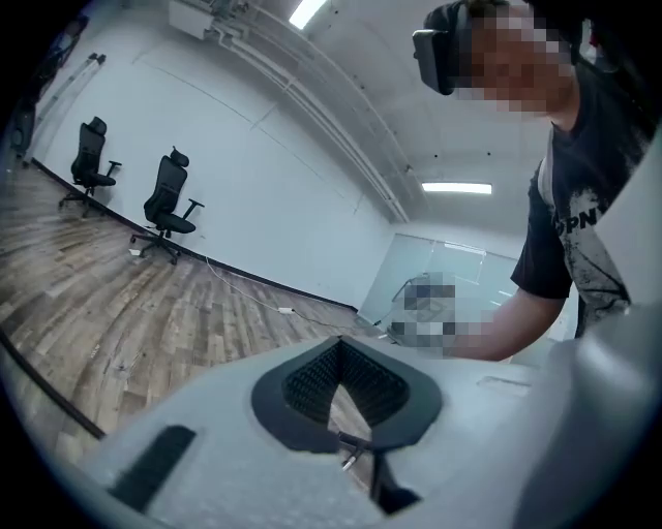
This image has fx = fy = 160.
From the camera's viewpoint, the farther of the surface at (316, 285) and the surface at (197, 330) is the surface at (316, 285).
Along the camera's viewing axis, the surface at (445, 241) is 2.92 m out.
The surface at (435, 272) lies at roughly 2.84 m from the camera.
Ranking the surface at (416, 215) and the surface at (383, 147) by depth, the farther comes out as the surface at (416, 215).
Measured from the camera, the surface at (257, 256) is 2.29 m away.
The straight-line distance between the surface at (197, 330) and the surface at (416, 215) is 4.42 m.
